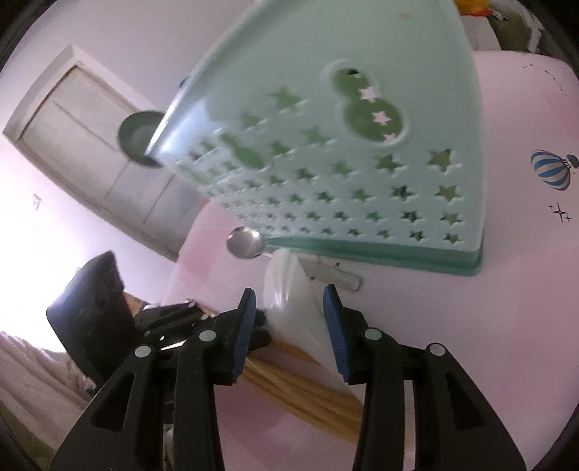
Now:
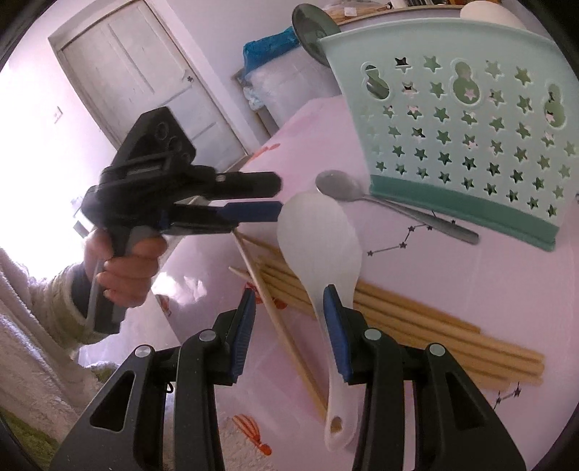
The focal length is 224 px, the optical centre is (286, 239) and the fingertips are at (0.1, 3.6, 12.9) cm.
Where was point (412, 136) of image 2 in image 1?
[253, 206]
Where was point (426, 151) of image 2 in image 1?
[272, 213]
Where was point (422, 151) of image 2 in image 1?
[270, 215]
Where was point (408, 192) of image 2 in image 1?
[290, 244]
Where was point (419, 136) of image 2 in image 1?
[256, 204]
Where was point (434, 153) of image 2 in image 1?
[279, 214]
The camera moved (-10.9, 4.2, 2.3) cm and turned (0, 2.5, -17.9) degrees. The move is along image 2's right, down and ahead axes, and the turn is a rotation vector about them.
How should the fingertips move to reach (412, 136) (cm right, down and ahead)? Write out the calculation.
Same point in image 1: (253, 206)
Lens distortion: too large to triangulate
Depth ≈ 12.7 cm
Right of the camera ≈ 8.9 cm
Down from the camera ≈ -7.2 cm
Offset = (right, down, depth) − fingertips = (8.9, -7.2, 12.7) − (0.1, 3.6, 12.9) = (8.8, -10.8, -0.2) cm
If I closed now, would that point be between the fingertips? no
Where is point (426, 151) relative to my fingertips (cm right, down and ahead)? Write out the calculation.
Same point in image 1: (272, 213)
Lens distortion: too large to triangulate
Depth ≈ 12.7 cm
Right of the camera ≈ 9.9 cm
Down from the camera ≈ -6.3 cm
Offset = (right, down, depth) − fingertips = (9.9, -6.3, 12.7) − (0.1, 3.6, 12.9) = (9.8, -9.9, -0.2) cm
If I closed now, would that point be between the fingertips? no
